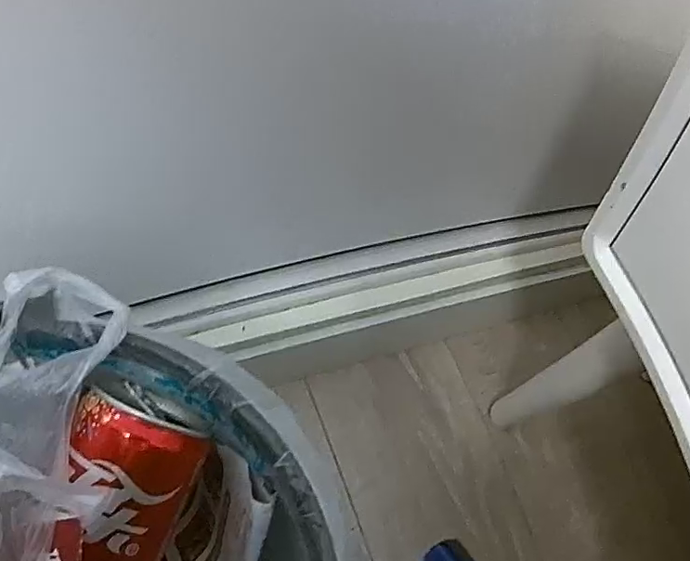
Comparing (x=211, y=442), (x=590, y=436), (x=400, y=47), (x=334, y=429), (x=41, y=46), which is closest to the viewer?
(x=211, y=442)

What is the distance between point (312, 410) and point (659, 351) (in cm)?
34.4

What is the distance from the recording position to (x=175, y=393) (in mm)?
222

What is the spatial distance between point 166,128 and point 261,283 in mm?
197

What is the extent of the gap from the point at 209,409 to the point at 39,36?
8.48 inches

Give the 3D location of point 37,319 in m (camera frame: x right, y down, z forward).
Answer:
(-0.130, 0.014, 0.218)

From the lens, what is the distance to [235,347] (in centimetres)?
49.0

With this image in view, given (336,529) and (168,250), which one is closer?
(336,529)

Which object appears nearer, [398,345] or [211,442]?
[211,442]

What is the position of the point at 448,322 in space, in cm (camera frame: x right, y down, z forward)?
(10.9, 4.1, 59.6)

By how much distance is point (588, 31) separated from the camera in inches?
16.09

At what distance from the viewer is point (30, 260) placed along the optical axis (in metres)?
0.37

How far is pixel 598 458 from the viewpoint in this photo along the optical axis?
57.8 centimetres

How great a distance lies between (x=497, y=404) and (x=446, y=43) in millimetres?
359

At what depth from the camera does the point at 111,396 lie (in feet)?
0.70

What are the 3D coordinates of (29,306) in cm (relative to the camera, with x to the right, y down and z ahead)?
(-13.3, 0.8, 21.6)

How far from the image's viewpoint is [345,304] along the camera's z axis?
52.5 cm

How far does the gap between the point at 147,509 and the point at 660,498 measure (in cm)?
60.7

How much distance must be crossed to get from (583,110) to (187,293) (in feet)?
1.34

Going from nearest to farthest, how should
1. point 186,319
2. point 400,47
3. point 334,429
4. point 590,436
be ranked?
point 400,47 < point 186,319 < point 334,429 < point 590,436

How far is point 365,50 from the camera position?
357mm

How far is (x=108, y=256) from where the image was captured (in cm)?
40.9

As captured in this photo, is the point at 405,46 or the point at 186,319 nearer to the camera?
the point at 405,46
